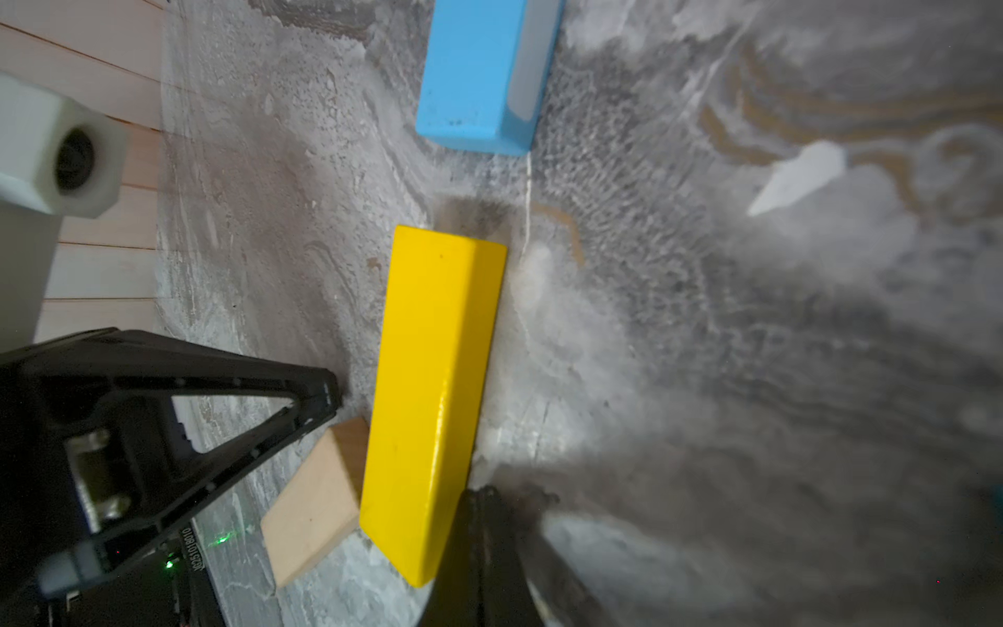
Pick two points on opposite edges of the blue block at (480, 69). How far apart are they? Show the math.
Real span ≈ 2.9 cm
Endpoints: (426, 60), (545, 80)
Span in pixels = sqrt((545 - 426)^2 + (80 - 60)^2) = 121 px
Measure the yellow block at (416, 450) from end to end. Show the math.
Real span ≈ 8.3 cm
Endpoints: (397, 568), (451, 235)
Span in pixels = sqrt((451 - 397)^2 + (568 - 235)^2) = 337 px
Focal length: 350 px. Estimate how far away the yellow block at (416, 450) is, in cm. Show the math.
Distance from the camera = focal length * real span / span in pixels = 350 * 8.3 / 337 = 8.6 cm
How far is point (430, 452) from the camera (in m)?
0.09
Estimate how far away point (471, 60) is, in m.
0.08
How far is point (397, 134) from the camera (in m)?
0.12
